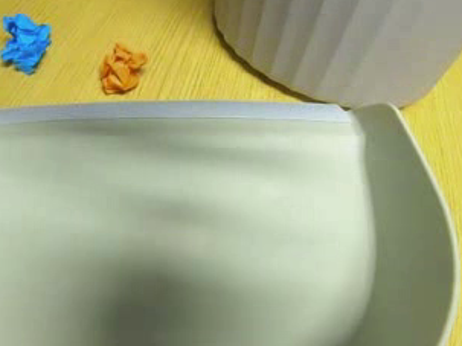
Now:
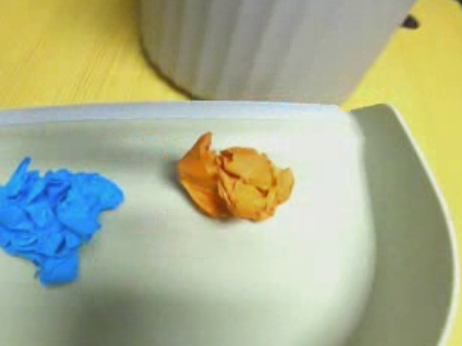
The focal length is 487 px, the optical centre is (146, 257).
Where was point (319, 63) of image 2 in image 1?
[399, 58]
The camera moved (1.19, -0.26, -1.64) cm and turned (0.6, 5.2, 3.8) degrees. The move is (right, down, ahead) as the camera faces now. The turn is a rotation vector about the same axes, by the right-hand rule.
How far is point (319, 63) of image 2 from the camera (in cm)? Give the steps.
Same point in image 1: (399, 58)
Lens distortion: too large to triangulate
Estimated depth: about 25.1 cm
